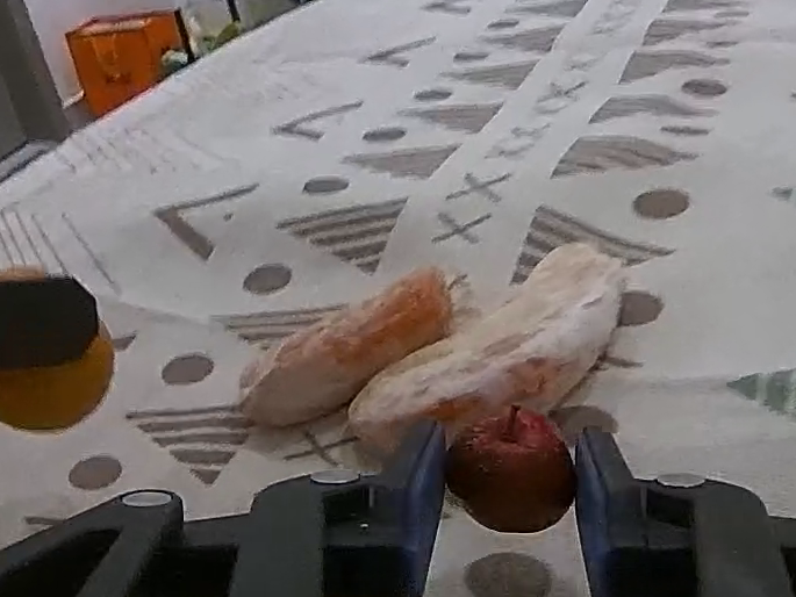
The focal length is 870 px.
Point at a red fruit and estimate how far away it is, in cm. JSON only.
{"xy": [506, 469], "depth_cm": 12.0}
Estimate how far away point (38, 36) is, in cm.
247.8
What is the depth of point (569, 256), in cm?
25.1
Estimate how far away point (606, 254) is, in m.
0.27
